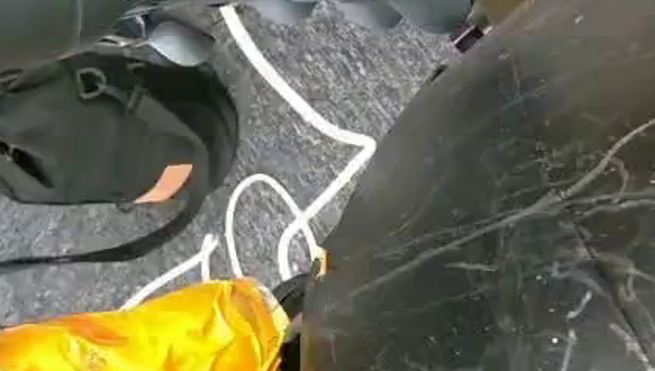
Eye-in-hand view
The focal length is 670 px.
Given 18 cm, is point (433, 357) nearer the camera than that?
yes

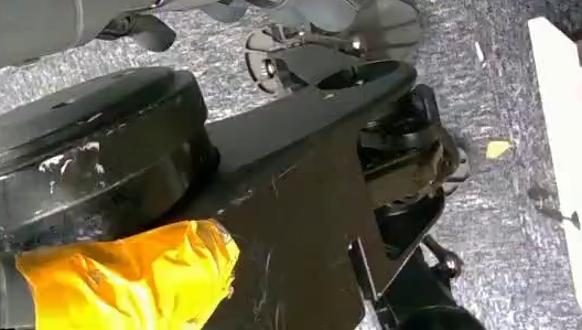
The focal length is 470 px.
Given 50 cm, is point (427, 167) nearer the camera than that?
yes

